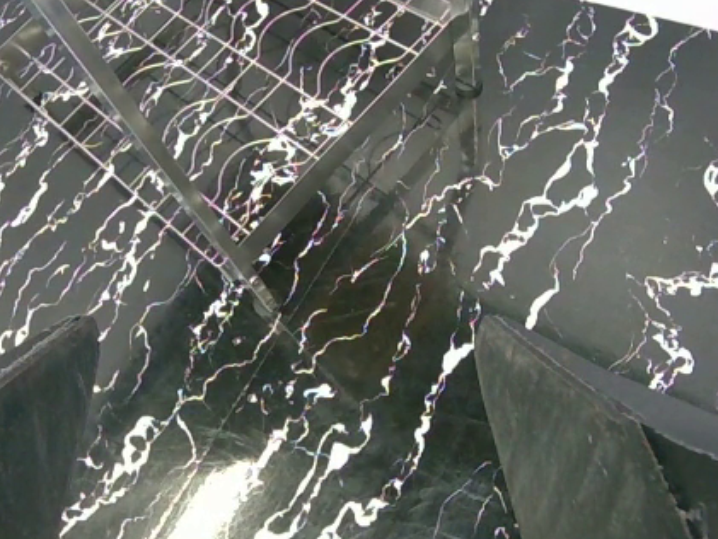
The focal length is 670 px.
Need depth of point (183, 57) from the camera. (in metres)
0.667 metres.
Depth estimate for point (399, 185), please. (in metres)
0.562 metres.
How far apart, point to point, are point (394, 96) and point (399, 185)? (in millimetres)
77 millimetres.
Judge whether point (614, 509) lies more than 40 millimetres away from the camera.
Yes.
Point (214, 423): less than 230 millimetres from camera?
No.
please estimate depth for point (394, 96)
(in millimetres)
519 millimetres.
